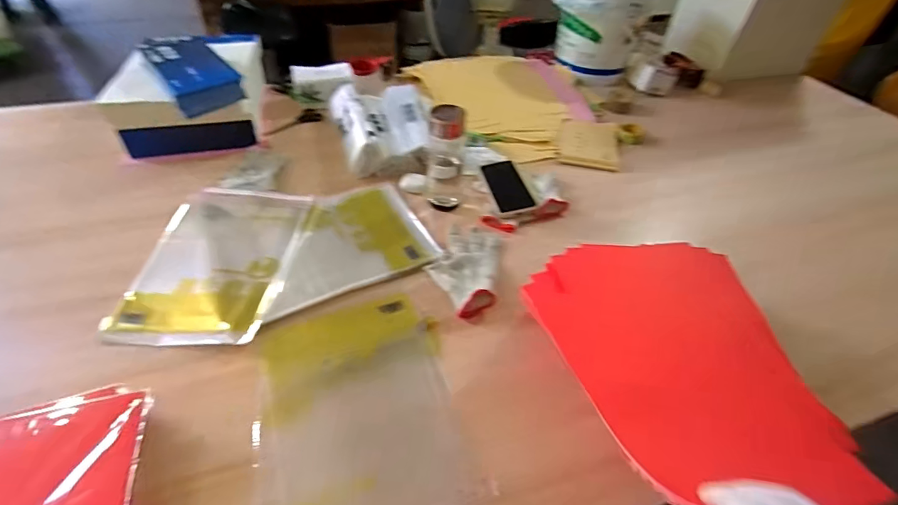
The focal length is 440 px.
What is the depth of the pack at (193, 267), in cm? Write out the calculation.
Edges: (100, 336), (313, 199)
Actual size ≈ 41.0 cm
Apparent size = √((313 - 100)² + (336 - 199)²) = 253 px
Depth = focal length × actual size / apparent size = 440 × 41.0 / 253 = 71.3 cm
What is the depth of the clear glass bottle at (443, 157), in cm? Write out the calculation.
Edges: (449, 104), (442, 211)
Actual size ≈ 19.5 cm
Apparent size = √((449 - 442)² + (211 - 104)²) = 107 px
Depth = focal length × actual size / apparent size = 440 × 19.5 / 107 = 80.2 cm
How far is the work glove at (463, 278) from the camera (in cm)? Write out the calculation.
Edges: (463, 227), (463, 318)
Actual size ≈ 15.1 cm
Apparent size = 318 - 227 = 91 px
Depth = focal length × actual size / apparent size = 440 × 15.1 / 91 = 73.0 cm
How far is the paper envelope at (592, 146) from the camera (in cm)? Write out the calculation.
Edges: (556, 145), (618, 145)
Actual size ≈ 15.0 cm
Apparent size = 618 - 556 = 62 px
Depth = focal length × actual size / apparent size = 440 × 15.0 / 62 = 106.5 cm
